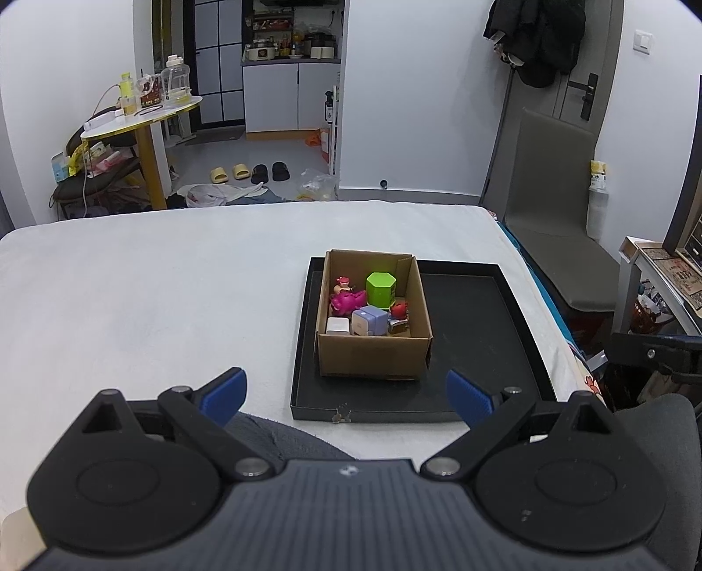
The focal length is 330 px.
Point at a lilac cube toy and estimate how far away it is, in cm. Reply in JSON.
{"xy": [369, 319], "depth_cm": 50.6}
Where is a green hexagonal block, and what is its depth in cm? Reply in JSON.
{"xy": [378, 284], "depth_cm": 55.5}
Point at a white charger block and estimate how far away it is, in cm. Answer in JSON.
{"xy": [337, 326], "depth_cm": 52.2}
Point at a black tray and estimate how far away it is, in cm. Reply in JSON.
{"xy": [481, 332], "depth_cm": 56.9}
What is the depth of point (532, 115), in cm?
80.3
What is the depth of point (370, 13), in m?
1.140
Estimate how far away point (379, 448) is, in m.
0.411
